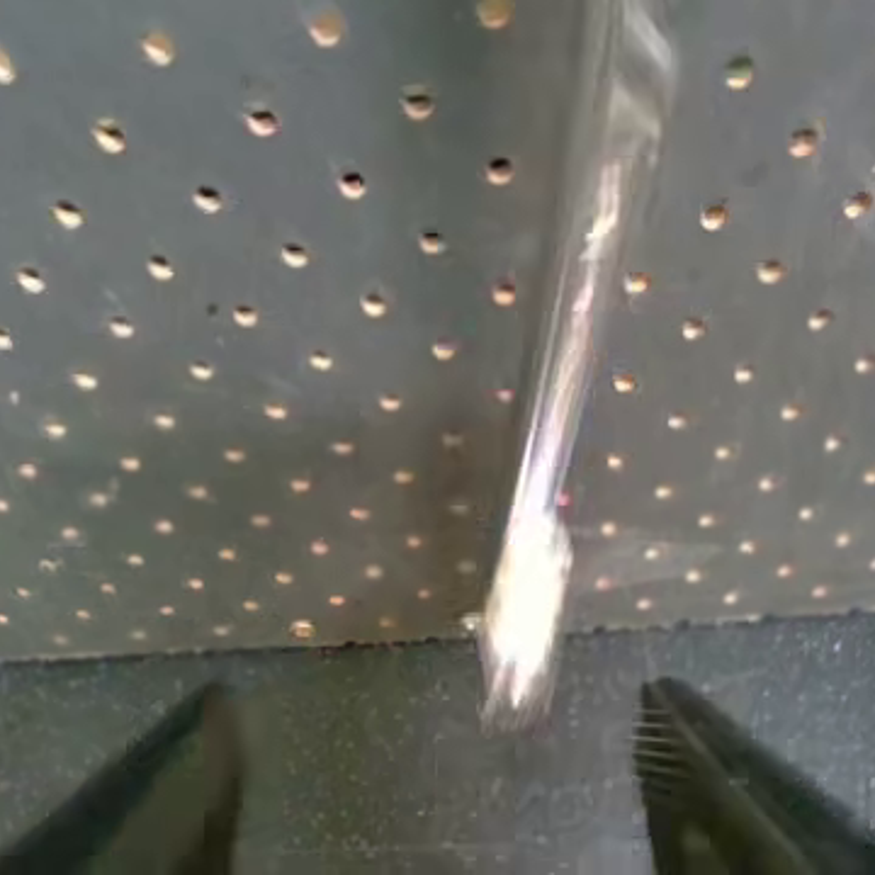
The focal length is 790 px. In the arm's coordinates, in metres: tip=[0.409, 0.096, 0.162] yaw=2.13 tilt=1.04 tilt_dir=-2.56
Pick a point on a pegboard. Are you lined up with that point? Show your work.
Pegboard: at (27, 365)
Spot straight below the gripper: (460, 855)
Error right in the picture ≈ -0.091 m
Error up in the picture ≈ 0.078 m
Picture right, in the arm's axes = (cos(yaw), sin(yaw)) = (cos(2.13), sin(2.13)) = (-0.531, 0.848)
Picture up, in the arm's axes = (-sin(yaw), cos(yaw)) = (-0.848, -0.531)
Move = error right × picture right + error up × picture up = -0.091 × (-0.531, 0.848) + 0.078 × (-0.848, -0.531) = (-0.018, -0.119) m
Target = tip + move = (0.409, 0.096) + (-0.018, -0.119) = (0.391, -0.023) m
Distance to move = √((-0.018)² + (-0.119)²) = 0.120 m
Lined up (within 0.02 m)? 0.120 ≥ 0.02, so no
